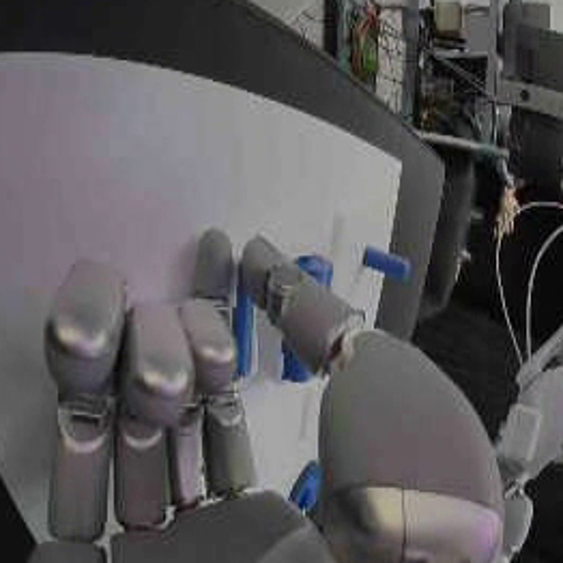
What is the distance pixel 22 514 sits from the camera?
0.234 ft

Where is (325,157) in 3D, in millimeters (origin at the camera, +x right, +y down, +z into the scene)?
(30, -66, 187)

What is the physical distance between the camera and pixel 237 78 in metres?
0.119

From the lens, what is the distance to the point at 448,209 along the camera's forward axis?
4.242 feet

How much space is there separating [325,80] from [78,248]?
160 millimetres

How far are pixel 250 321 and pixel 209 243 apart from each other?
0.130ft

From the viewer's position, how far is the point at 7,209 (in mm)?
61

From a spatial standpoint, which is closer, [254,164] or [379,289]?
[254,164]

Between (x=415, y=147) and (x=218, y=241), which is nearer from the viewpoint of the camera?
(x=218, y=241)

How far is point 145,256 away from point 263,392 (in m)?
0.117

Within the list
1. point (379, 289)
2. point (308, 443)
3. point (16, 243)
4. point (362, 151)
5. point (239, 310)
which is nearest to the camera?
point (16, 243)

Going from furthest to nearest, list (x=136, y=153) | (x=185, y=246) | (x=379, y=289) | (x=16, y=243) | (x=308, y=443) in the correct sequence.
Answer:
(x=379, y=289) > (x=308, y=443) > (x=185, y=246) > (x=136, y=153) > (x=16, y=243)

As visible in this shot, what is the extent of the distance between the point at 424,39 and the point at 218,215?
135.8 cm

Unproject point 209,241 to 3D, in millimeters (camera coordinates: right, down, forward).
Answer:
(-32, -15, 128)

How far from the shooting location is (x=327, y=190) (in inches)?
7.79

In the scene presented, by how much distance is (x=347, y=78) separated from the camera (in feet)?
0.624

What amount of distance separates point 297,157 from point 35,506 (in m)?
0.193

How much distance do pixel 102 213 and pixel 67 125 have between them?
0.027 metres

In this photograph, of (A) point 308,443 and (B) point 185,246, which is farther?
(A) point 308,443

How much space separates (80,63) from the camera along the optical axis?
6.9 centimetres

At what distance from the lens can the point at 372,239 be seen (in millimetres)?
287

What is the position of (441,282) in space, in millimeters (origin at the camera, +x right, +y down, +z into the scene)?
(857, -14, 1425)

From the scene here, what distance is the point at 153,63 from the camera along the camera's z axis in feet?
0.290
